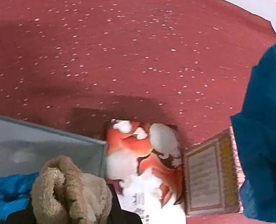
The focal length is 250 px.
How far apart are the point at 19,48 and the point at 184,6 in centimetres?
35.4

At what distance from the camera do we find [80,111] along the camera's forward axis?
334mm

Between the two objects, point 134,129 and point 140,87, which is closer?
point 134,129

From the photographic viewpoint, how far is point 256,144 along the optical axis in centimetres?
10.4

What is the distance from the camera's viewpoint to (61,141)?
233mm

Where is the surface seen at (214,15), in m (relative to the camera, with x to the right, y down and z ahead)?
(0.186, -0.219, 0.540)

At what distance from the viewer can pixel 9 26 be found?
34.7cm

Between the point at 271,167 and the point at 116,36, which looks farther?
the point at 116,36

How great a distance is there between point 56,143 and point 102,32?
22.9 cm

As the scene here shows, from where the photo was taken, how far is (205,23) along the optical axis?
1.680ft

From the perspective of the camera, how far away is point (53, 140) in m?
0.237

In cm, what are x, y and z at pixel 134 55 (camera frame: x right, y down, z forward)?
(-0.4, -9.2, 40.5)

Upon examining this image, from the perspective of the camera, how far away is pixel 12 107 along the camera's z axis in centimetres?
30.1

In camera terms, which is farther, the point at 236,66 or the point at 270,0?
the point at 270,0

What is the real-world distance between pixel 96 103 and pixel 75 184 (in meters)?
0.266

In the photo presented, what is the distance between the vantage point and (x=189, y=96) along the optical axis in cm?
41.3

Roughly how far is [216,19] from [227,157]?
1.362ft
